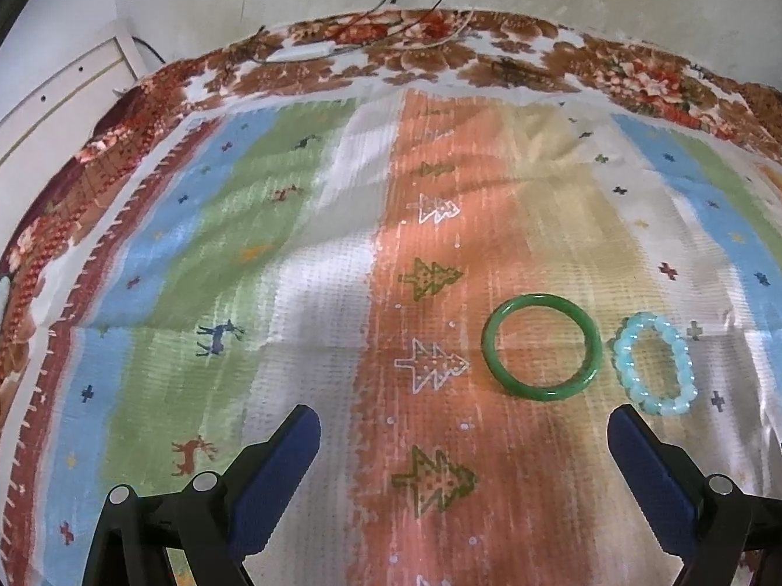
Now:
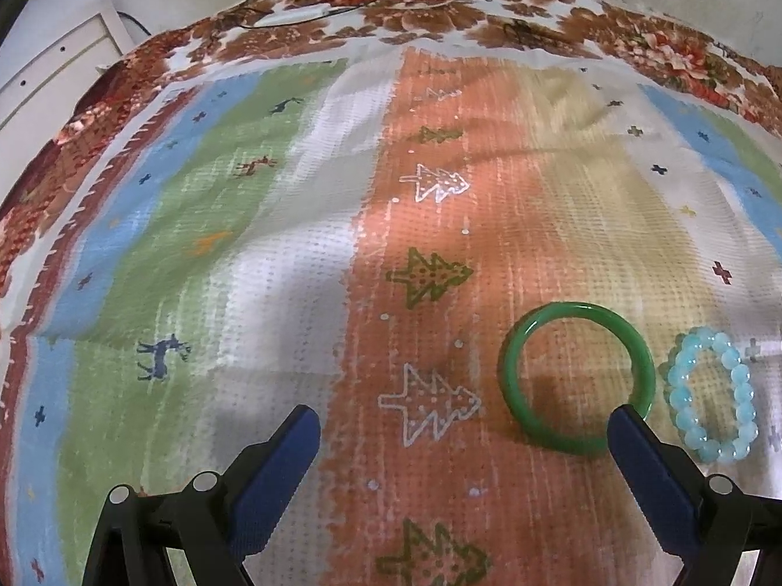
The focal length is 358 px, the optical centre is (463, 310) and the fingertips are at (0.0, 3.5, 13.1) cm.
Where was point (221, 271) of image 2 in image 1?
[270, 273]
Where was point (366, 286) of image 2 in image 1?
[383, 285]
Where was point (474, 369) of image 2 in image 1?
[463, 342]
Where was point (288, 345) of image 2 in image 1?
[325, 327]
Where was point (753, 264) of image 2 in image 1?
[701, 263]
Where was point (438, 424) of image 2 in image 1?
[438, 379]
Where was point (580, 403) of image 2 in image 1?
[544, 366]
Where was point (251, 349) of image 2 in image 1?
[295, 330]
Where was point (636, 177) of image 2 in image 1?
[599, 197]
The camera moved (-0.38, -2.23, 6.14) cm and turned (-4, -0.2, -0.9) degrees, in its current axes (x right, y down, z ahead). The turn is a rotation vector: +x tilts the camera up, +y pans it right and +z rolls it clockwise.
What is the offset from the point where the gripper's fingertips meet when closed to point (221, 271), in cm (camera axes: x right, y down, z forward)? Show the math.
In image 1: (270, 273)
Lens distortion: too large to triangulate
Depth by eye ≈ 16.4 cm
Right of the camera ≈ -13.3 cm
Down from the camera ≈ -2.1 cm
From the fingertips = (right, down, depth) − fingertips = (-13.3, -2.1, 16.4) − (0.0, 3.5, 13.1) = (-13.3, -5.6, 3.3) cm
Between the fingers? no
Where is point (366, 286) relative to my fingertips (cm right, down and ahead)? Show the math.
In image 1: (383, 285)
Lens distortion: small
Corrected for the turn = (383, 285) rotated by (4, 0.2, 0.9) degrees = (384, 258)
Parallax in y = 258 − 286 = -28 px
Pixels from centre = 258 − 310 = -52 px
Depth = (focal length × move down − pixels from centre × move ahead) / parallax = (358 × (-2.23) − (-52) × 6.14) / (-28) = (-798.34 − (-319.28)) / (-28) = -479.06 / (-28) = 17.1 cm
Right of the camera = (x − centre x) × depth / focal length = (366 − 463) × 17.1 / 358 = -4.6 cm
Down from the camera = (y − centre y) × depth / focal length = (286 − 310) × 17.1 / 358 = -1.1 cm
From the fingertips = (right, down, depth) − fingertips = (-4.6, -1.1, 17.1) − (0.0, 3.5, 13.1) = (-4.6, -4.6, 4.0) cm
Between the fingers? no
